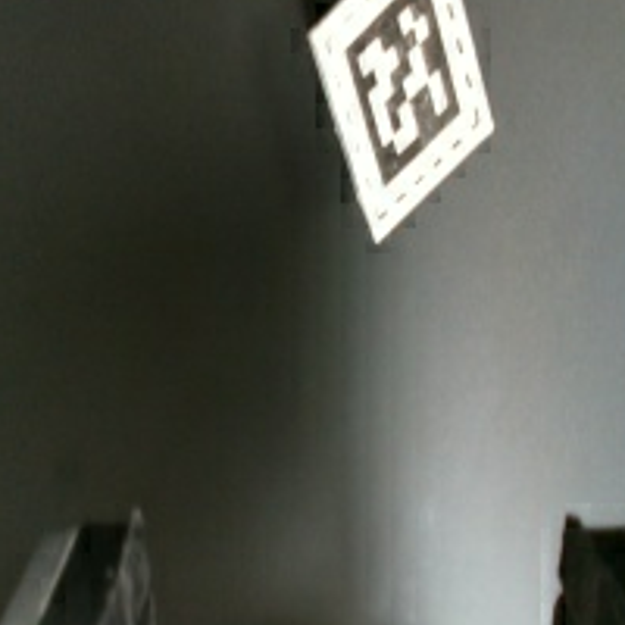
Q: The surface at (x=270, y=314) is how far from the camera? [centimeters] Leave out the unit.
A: 14.5
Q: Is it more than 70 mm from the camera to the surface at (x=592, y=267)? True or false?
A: true
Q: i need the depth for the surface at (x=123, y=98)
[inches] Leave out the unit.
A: 5.3
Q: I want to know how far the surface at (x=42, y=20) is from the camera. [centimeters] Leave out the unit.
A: 13.0
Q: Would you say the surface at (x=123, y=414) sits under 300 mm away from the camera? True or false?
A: true
